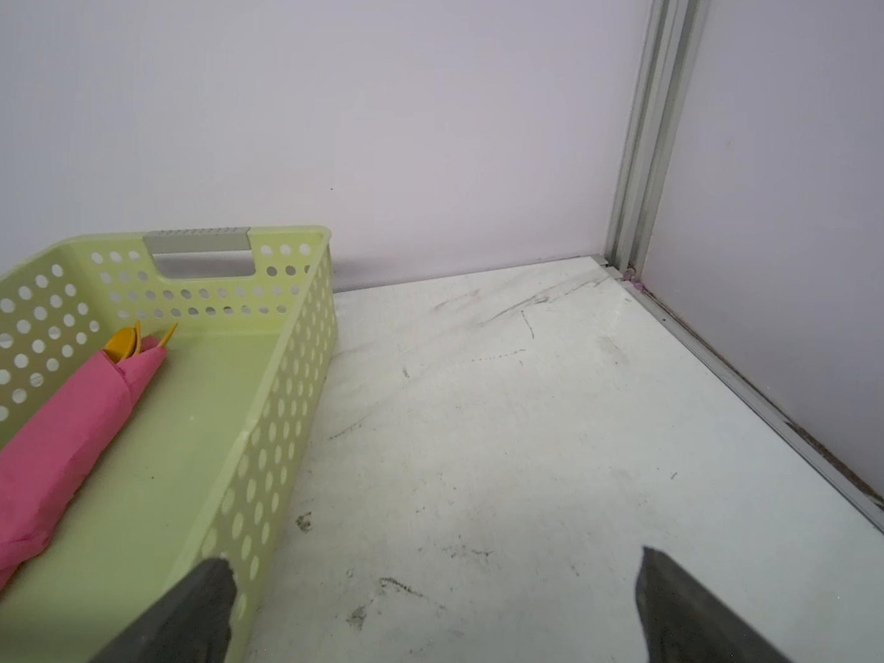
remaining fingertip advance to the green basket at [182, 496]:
11.1 cm
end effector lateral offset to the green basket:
left 13.4 cm
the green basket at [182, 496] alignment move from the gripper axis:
left 13.4 cm / down 9.3 cm
